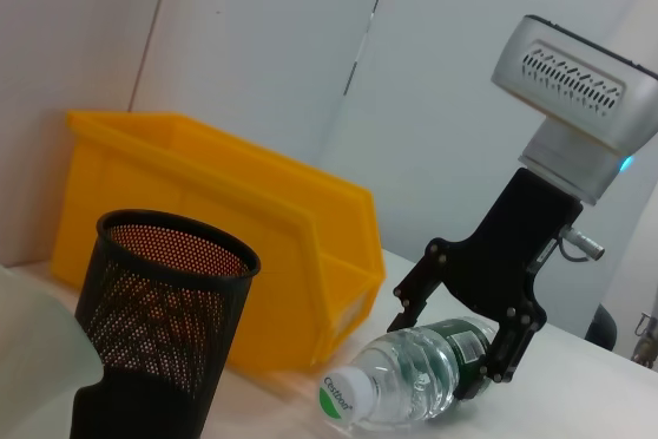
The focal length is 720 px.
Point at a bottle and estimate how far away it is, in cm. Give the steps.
Position in the image: (415, 373)
Edge pixels: (399, 331), (419, 423)
Size in the image = √((419 - 399)² + (423 - 331)²) = 94 px
True size ≈ 6.0 cm
Distance from the camera = focal length × true size / size in the image = 720 × 6.0 / 94 = 46.0 cm
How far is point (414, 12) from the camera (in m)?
0.872
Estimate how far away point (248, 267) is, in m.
0.378
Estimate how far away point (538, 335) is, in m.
0.752
